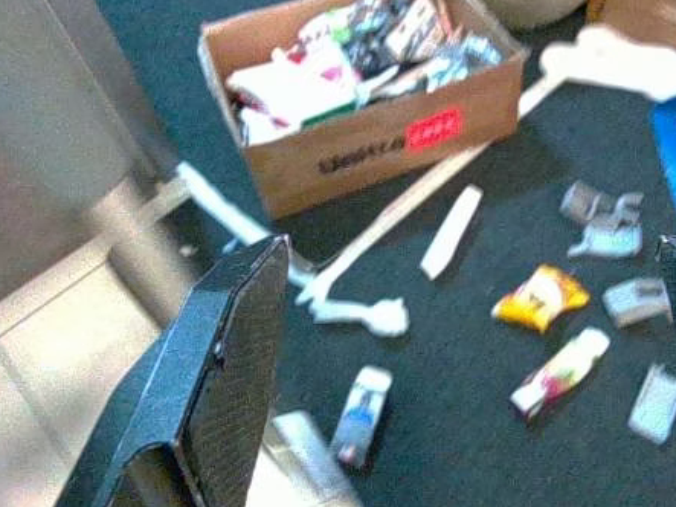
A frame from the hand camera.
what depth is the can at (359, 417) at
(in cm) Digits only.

80.5

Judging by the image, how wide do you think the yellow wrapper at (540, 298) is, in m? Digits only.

0.065

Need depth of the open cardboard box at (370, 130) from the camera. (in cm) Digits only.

96.6

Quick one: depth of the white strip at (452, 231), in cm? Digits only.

96.6

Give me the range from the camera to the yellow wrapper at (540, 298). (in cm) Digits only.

87.0

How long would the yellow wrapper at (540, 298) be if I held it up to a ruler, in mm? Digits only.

104

